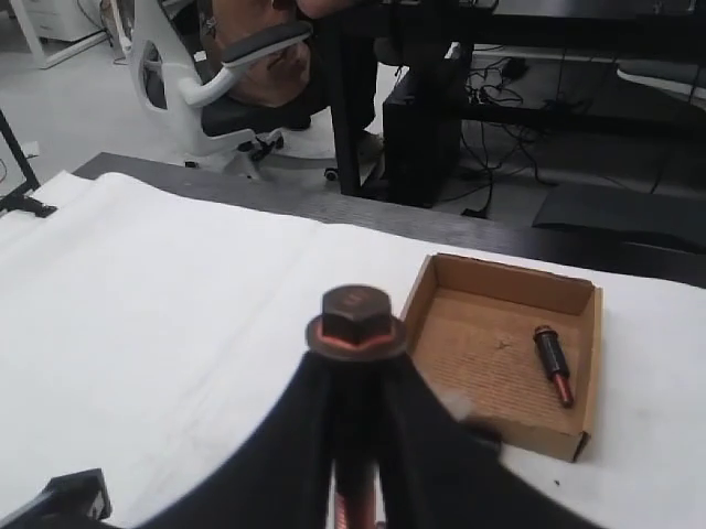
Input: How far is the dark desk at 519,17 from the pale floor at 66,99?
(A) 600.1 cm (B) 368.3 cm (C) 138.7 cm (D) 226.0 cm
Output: D
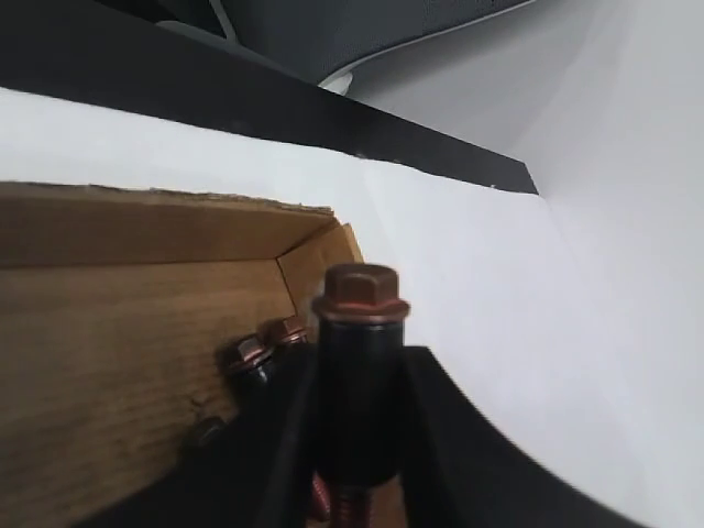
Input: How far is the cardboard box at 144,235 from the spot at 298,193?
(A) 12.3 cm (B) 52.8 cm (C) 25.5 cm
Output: A
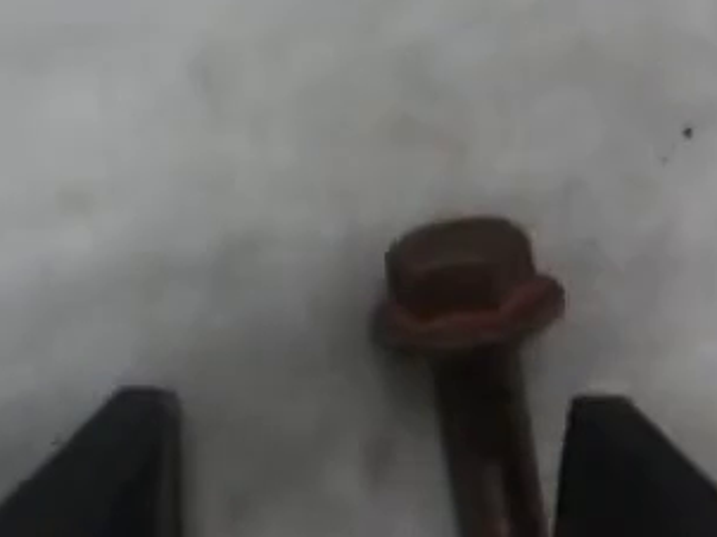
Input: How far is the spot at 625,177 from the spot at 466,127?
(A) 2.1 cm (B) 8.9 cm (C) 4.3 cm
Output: A
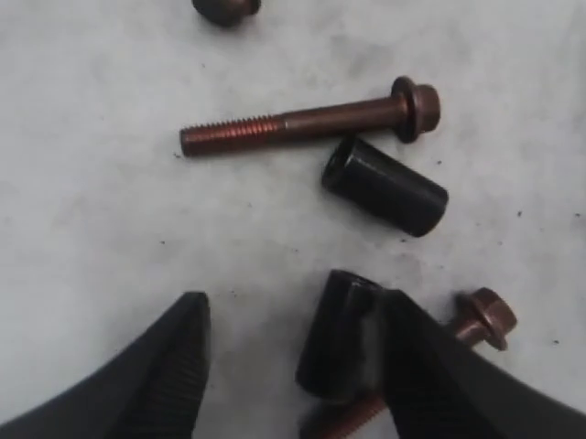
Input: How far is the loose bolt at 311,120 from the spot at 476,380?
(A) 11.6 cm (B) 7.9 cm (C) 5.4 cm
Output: B
